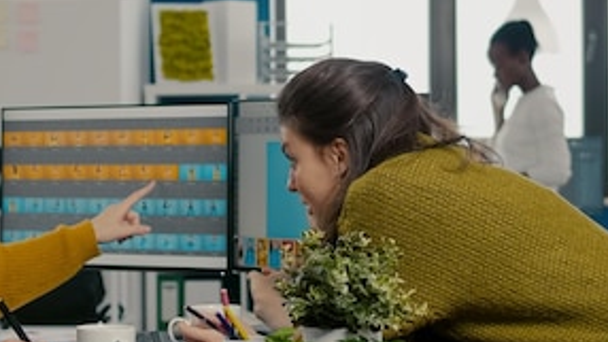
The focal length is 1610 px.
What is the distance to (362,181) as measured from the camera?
6.57ft

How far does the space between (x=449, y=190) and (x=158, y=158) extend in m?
1.64

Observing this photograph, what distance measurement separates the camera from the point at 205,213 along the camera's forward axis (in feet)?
11.4

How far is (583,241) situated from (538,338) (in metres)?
0.14

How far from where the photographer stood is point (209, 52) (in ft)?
20.8

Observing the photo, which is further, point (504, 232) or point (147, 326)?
point (147, 326)

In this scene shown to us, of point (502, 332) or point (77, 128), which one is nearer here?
point (502, 332)

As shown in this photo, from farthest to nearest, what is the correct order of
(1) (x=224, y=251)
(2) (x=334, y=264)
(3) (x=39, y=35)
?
(3) (x=39, y=35) > (1) (x=224, y=251) > (2) (x=334, y=264)

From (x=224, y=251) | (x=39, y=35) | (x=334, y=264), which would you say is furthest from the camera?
(x=39, y=35)

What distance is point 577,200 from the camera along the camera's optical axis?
21.4 ft

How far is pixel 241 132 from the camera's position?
341 cm

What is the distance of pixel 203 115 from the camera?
11.4ft

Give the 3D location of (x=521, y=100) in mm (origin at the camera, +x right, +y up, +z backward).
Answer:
(817, 263, -6063)

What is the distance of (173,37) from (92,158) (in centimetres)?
272

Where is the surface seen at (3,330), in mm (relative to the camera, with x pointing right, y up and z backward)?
(-645, -342, -3454)

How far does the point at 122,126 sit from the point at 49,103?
2.30 meters

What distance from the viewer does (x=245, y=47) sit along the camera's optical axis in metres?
6.39

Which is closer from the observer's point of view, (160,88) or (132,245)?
(132,245)

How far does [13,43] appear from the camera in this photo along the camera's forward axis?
587 centimetres

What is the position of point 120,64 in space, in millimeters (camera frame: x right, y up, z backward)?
(-670, 387, -5851)

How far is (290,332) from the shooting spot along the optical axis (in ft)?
6.39

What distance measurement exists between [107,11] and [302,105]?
12.3 ft

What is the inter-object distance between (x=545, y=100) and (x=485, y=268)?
412cm
